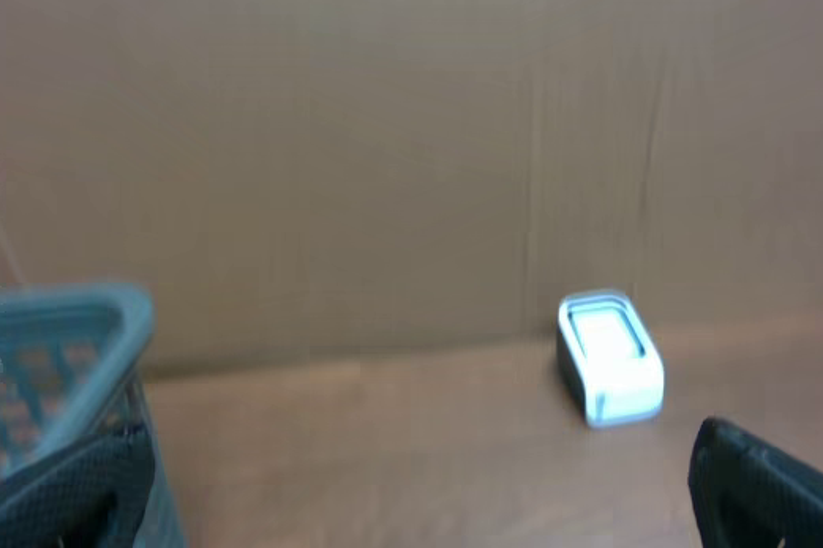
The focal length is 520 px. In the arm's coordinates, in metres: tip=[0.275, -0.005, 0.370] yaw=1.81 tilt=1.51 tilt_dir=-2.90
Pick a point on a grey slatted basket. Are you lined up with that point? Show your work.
Grey slatted basket: pixel (22, 381)
Where the gripper would land if lowered vertically: below the picture
Gap right in the picture ~ -0.313 m
Gap up in the picture ~ 0.228 m
Picture right, in the arm's axes = (cos(yaw), sin(yaw)) = (cos(1.81), sin(1.81)) = (-0.237, 0.972)
Picture up, in the arm's axes = (-sin(yaw), cos(yaw)) = (-0.972, -0.237)
Move = gap right * picture right + gap up * picture up = -0.313 * (-0.237, 0.972) + 0.228 * (-0.972, -0.237) = (-0.147, -0.358) m
Goal = tip + move = (0.275, -0.005) + (-0.147, -0.358) = (0.128, -0.363) m
Length of the move = sqrt((-0.147)**2 + (-0.358)**2) = 0.387 m
Lined up (within 0.02 m)? 0.387 >= 0.02, so no
